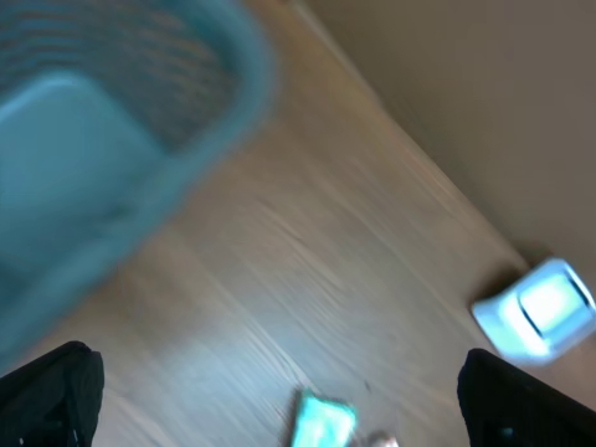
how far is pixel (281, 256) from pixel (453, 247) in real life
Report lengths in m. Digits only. 0.275
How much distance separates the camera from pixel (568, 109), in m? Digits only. 0.483
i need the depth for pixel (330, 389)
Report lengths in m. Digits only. 0.518
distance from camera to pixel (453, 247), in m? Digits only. 0.629
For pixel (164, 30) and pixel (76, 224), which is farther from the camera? pixel (76, 224)
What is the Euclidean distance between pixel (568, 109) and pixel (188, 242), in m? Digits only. 0.482
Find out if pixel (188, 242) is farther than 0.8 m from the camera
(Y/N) N.
